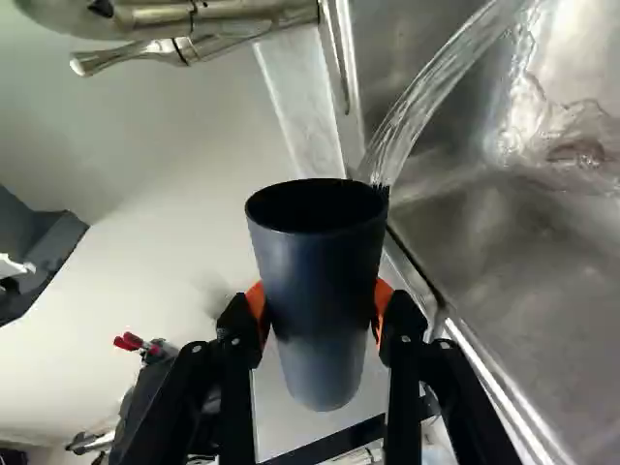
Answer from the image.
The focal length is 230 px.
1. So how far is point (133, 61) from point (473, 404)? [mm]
516
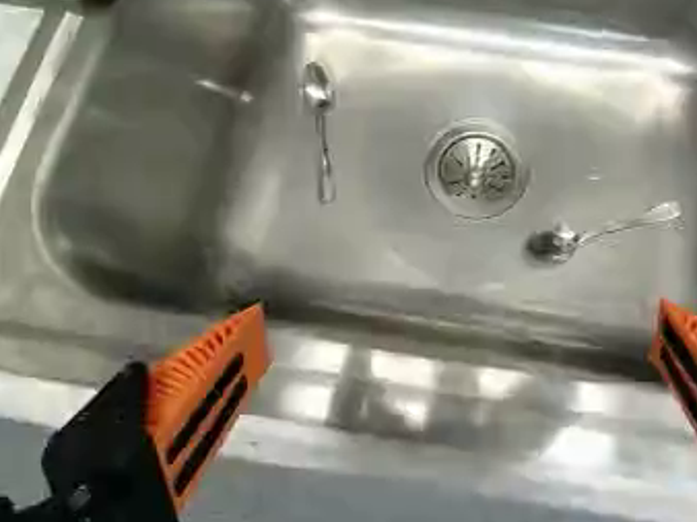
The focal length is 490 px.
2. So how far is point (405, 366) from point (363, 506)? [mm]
942
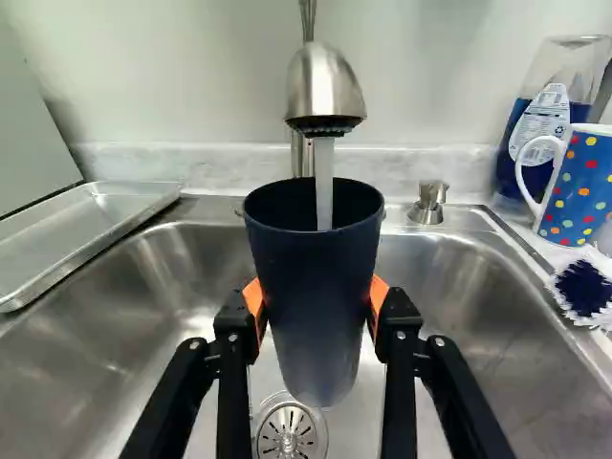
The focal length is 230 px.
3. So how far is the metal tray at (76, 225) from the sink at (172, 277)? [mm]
229
